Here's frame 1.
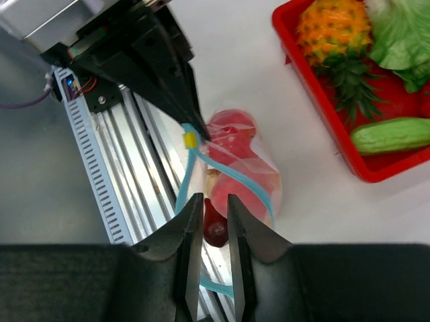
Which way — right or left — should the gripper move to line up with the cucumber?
right
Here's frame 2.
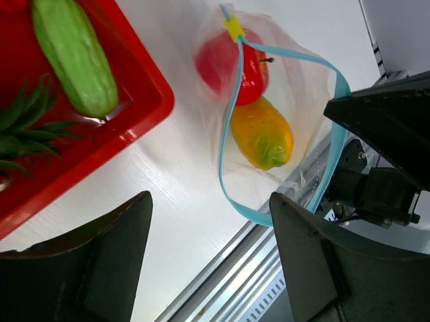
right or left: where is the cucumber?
left
